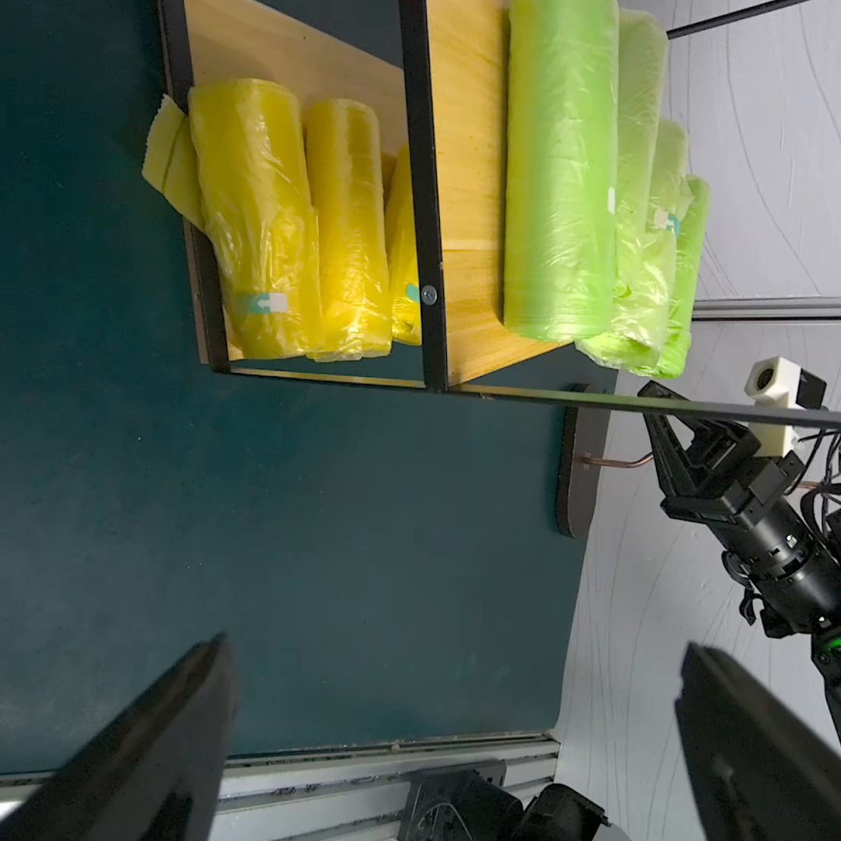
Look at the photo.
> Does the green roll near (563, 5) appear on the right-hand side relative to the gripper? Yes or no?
yes
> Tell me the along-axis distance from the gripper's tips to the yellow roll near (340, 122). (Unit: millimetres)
approximately 275 mm
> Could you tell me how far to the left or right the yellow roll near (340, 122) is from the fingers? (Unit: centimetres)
6.9 cm to the left
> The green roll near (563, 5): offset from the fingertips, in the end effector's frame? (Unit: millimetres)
40 mm to the right, 117 mm up, 179 mm forward
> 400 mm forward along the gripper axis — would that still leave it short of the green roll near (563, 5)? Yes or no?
no
